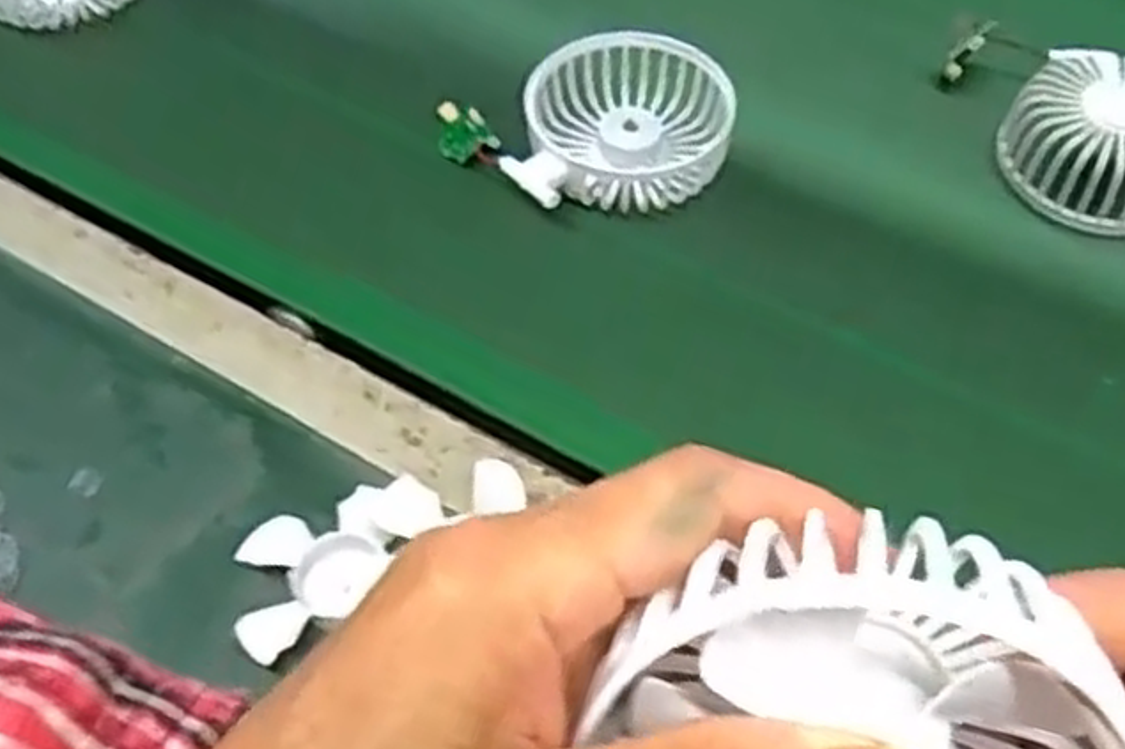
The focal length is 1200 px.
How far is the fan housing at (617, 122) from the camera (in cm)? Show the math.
Edges: (498, 157), (726, 156)
Actual size ≈ 10.2 cm
Size in the image = √((726 - 498)² + (157 - 156)²) = 228 px
Distance = focal length · actual size / size in the image = 1200 · 10.2 / 228 = 53.7 cm
